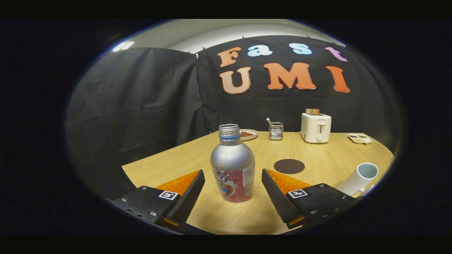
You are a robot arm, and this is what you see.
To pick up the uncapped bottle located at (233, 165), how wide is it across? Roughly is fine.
~3 in.
